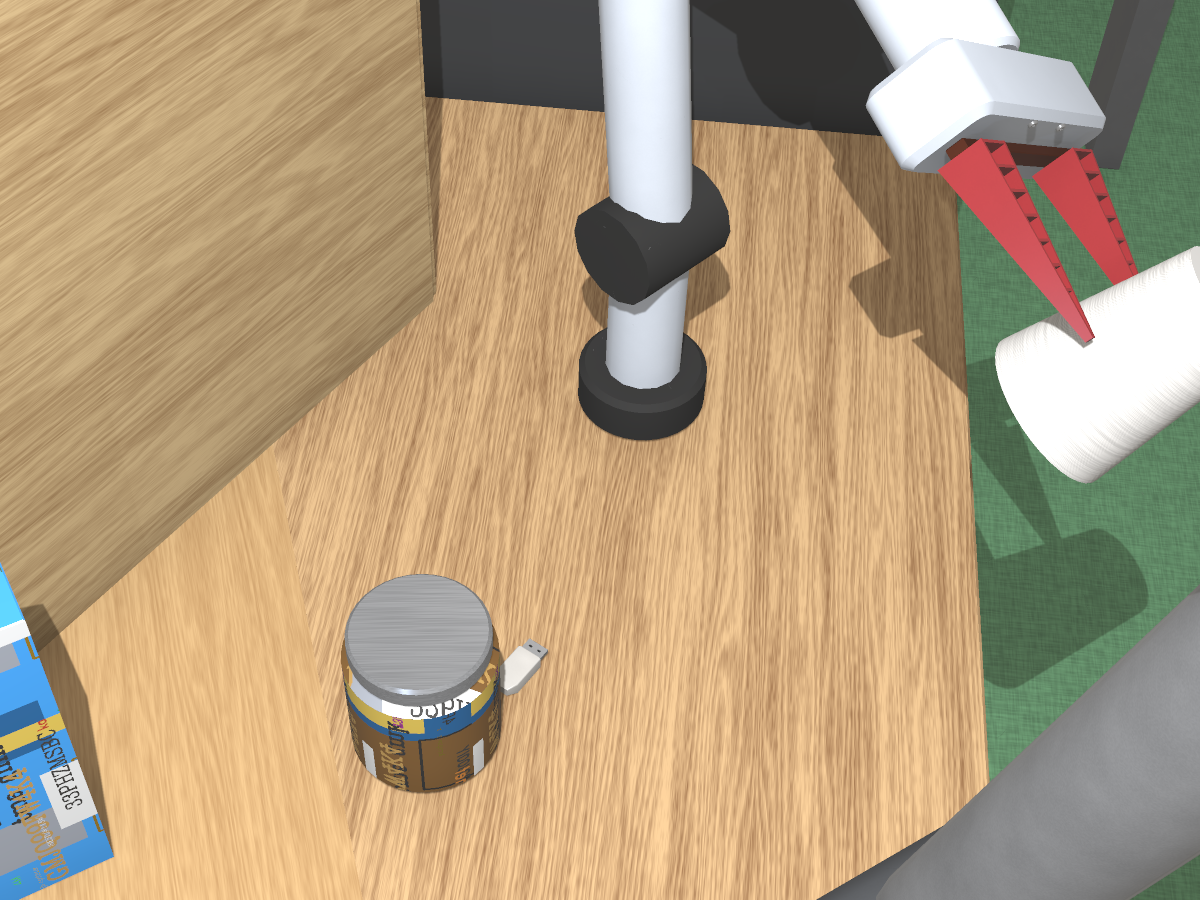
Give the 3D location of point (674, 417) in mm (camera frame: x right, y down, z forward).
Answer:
(49, -22, 1149)

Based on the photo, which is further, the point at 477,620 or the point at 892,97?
the point at 477,620

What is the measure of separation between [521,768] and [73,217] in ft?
1.285

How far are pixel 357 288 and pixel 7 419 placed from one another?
11.57 inches

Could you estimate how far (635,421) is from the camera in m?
1.144

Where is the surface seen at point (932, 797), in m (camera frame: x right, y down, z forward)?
(0.190, 0.199, 0.990)

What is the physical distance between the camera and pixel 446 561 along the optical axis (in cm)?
109.1

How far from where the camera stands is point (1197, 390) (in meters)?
0.798

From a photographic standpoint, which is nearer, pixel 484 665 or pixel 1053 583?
pixel 484 665

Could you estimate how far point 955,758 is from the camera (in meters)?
1.008

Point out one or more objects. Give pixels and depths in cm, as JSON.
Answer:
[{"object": "plug", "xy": [520, 666], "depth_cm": 102.9}]

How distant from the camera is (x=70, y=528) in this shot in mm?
1007

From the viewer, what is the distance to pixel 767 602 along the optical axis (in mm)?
1078

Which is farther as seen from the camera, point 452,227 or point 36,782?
point 452,227

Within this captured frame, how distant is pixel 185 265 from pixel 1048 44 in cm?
206.3

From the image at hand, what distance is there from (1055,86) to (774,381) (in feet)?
1.253

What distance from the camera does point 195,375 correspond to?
1.041m

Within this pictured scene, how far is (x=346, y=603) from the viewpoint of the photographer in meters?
1.067
